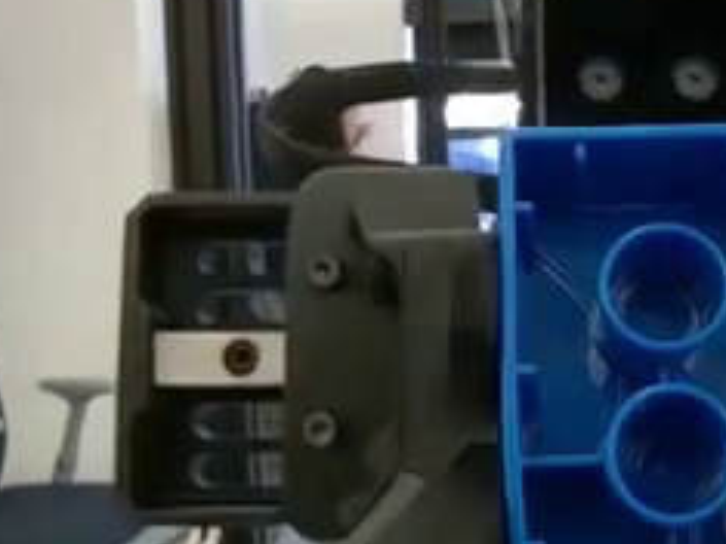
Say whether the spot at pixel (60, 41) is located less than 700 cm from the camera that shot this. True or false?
true
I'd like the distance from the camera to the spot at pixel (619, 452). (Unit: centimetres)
about 8.7 cm
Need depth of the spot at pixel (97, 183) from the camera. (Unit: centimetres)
about 354.6 cm
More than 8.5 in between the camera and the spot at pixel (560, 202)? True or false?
false
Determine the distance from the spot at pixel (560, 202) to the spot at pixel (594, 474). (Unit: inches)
about 1.1 in
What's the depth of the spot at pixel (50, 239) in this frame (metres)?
about 3.566 m
